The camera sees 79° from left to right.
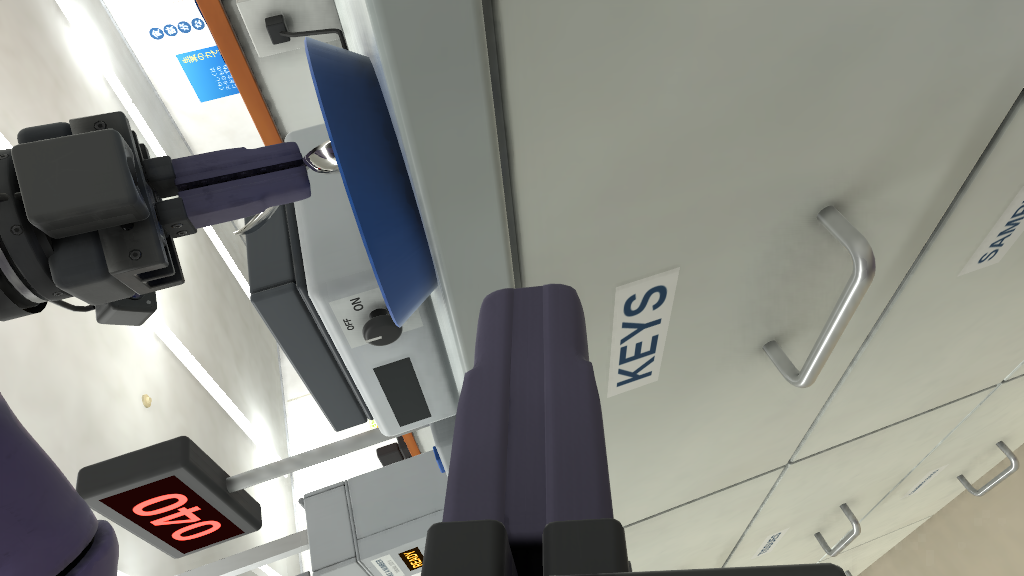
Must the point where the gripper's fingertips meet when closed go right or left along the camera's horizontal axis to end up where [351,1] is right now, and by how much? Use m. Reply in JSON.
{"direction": "left", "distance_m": 0.066}

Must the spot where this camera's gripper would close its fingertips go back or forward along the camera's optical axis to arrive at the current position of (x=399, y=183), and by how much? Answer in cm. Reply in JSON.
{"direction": "forward", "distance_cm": 7.9}

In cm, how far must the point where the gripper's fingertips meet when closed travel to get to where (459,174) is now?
8.4

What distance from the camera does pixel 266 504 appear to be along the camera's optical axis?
645.9cm

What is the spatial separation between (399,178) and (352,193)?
0.02 meters

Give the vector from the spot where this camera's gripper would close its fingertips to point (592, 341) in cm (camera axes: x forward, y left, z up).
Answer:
(17.6, -3.5, -2.1)

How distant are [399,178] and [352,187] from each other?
0.02 meters

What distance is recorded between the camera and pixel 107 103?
557.3 centimetres

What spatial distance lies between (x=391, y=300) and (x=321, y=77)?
7.9cm

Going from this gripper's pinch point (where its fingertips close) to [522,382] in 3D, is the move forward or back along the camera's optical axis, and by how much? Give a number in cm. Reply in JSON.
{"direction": "back", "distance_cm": 2.6}

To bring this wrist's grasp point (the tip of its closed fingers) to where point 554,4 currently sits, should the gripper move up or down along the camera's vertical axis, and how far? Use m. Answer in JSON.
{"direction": "up", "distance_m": 0.085}

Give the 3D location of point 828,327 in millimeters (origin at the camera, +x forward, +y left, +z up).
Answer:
(307, -157, -20)

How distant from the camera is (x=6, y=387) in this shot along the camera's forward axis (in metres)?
3.18

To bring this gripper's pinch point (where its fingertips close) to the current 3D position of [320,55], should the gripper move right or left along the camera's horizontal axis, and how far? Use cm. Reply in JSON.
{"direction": "left", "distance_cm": 7.1}

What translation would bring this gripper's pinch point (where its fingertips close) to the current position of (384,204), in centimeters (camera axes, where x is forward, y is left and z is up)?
(7.6, 4.7, 3.4)

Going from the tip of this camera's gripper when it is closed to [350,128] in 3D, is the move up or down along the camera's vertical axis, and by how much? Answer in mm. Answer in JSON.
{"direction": "up", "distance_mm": 58}

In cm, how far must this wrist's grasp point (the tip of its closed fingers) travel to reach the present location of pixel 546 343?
2.1

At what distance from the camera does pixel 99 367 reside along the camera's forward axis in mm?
4103

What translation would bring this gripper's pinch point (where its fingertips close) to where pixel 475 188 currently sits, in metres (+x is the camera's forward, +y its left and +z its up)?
(0.075, 0.017, 0.039)

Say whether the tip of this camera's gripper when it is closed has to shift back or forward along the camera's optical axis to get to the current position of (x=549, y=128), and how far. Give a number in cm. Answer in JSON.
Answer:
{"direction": "forward", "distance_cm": 7.2}
